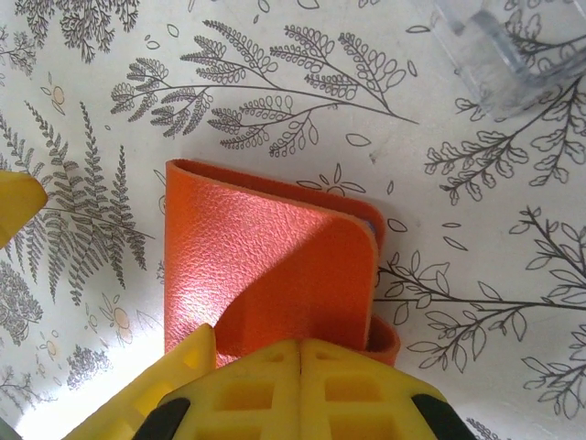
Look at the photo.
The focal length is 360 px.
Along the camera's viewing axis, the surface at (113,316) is 16 centimeters out.
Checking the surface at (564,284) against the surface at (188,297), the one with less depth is the surface at (564,284).
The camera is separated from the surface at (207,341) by 10 centimeters.
